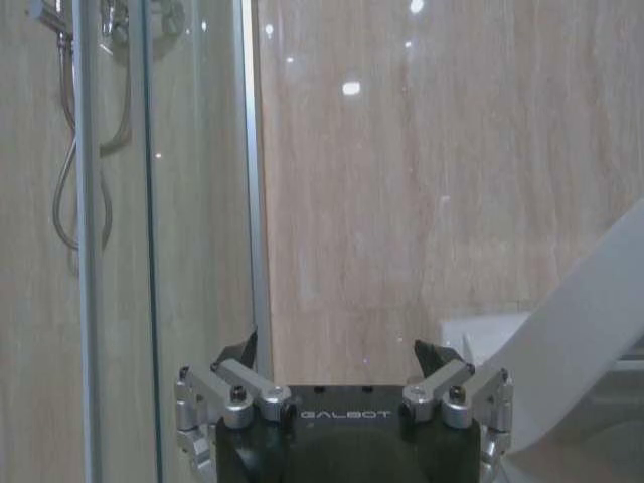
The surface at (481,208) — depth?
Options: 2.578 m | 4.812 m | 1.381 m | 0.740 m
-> 0.740 m
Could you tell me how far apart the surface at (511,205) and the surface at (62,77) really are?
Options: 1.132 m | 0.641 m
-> 1.132 m
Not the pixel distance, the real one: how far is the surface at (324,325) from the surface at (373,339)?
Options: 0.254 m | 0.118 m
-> 0.118 m
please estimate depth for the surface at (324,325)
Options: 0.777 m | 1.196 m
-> 0.777 m
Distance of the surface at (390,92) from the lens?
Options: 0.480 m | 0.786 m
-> 0.786 m
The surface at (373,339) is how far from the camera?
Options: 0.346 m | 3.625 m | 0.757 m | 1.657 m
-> 0.757 m
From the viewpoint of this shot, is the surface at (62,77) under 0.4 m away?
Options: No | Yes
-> No
